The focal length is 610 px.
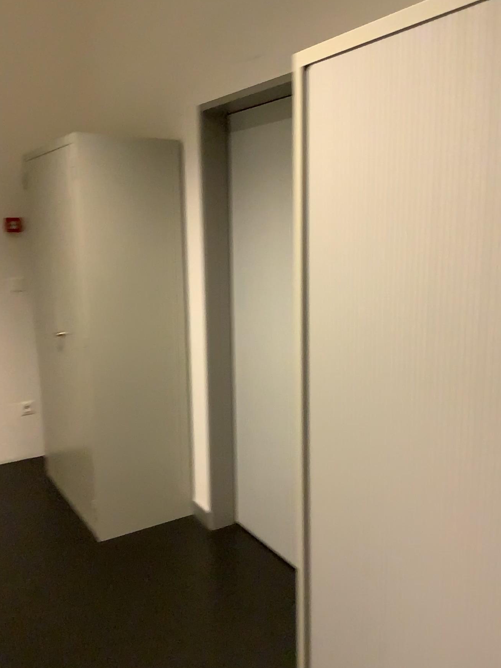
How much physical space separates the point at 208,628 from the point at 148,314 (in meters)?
1.41

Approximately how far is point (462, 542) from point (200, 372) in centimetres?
197

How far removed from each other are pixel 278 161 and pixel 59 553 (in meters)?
2.00

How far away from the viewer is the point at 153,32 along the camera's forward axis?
3082 mm

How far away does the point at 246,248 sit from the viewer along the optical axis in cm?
277

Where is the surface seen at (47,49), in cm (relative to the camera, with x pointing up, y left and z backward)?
(174, 124, -378)

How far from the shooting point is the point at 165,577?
2645 mm

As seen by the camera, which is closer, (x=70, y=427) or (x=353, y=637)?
(x=353, y=637)

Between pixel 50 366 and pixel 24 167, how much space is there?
3.90 ft

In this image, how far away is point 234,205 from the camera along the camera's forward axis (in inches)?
111

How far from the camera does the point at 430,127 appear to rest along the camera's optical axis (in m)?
1.13

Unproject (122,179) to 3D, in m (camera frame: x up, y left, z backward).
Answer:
(0.70, 0.58, -2.80)

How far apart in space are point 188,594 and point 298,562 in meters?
1.00

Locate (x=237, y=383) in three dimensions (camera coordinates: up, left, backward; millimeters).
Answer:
(-239, 61, -2949)

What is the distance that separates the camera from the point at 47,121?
3844mm

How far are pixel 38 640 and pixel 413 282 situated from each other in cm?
193

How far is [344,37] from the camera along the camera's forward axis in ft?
4.22

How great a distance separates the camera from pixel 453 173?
110 centimetres

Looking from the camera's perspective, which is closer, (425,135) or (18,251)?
(425,135)

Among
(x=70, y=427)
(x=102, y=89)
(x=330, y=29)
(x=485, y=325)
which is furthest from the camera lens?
(x=102, y=89)

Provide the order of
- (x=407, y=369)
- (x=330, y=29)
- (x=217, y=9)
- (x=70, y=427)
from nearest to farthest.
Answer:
(x=407, y=369), (x=330, y=29), (x=217, y=9), (x=70, y=427)

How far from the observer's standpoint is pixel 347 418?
1440 mm

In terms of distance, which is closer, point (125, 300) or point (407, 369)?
point (407, 369)
